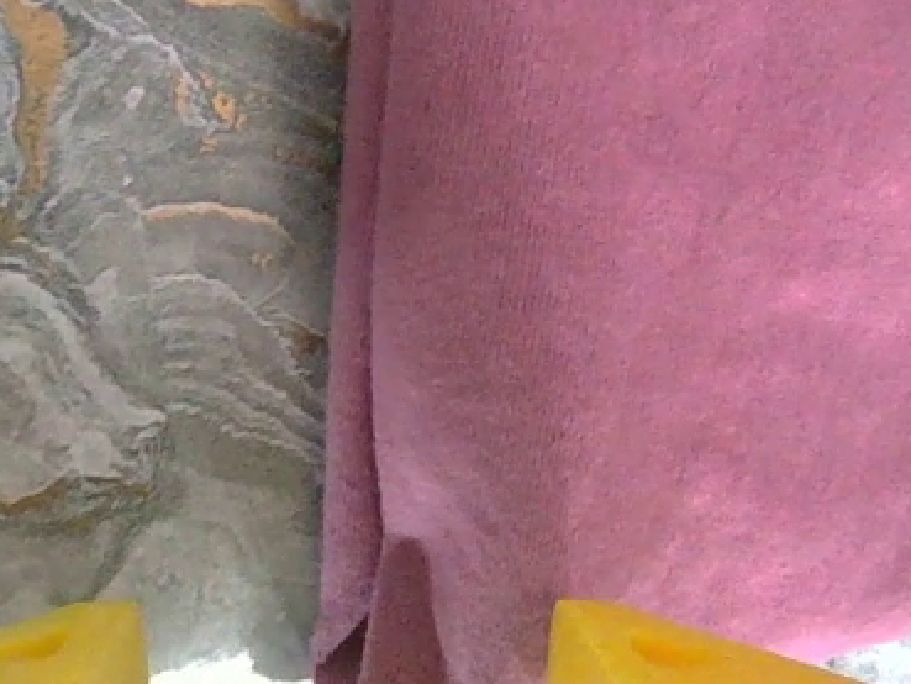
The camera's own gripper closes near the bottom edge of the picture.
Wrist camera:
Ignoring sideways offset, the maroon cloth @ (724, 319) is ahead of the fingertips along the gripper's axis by 1.4 in.
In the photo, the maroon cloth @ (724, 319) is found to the right of the gripper.
